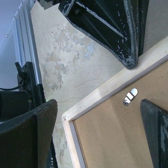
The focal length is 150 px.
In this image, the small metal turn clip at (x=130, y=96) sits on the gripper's right.
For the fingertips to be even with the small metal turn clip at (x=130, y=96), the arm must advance 12 millimeters.
